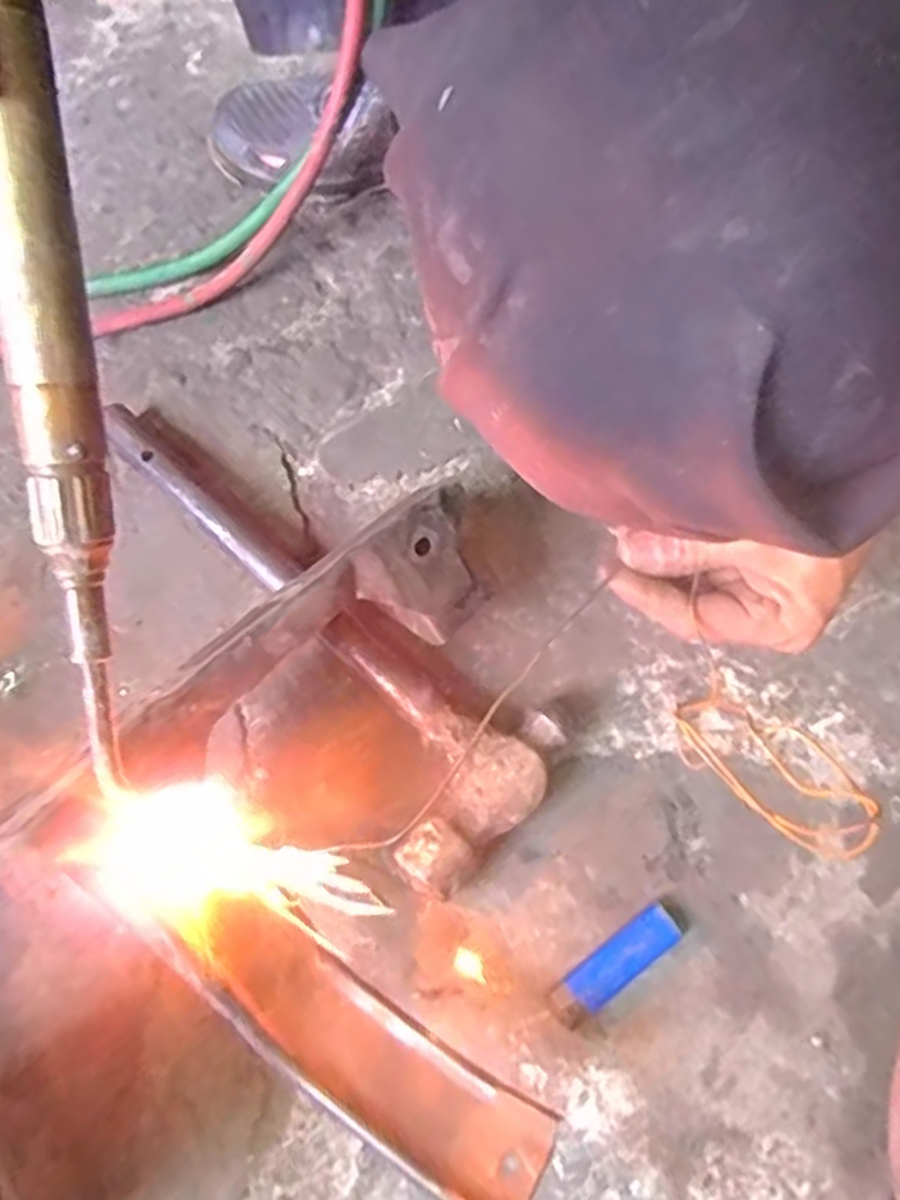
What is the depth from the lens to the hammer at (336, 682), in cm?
49.6
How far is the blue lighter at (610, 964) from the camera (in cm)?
44.3
